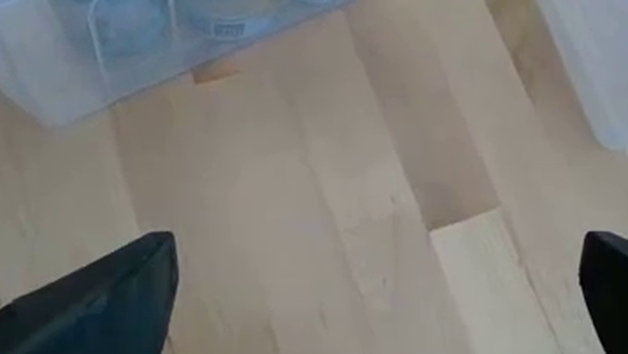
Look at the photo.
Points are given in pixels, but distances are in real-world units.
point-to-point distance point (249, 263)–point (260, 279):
1.0 centimetres
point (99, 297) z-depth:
7.6 centimetres
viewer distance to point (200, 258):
28.7 centimetres
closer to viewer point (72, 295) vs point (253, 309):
point (72, 295)
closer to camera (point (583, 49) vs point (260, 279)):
point (260, 279)
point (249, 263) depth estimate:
29.1 centimetres
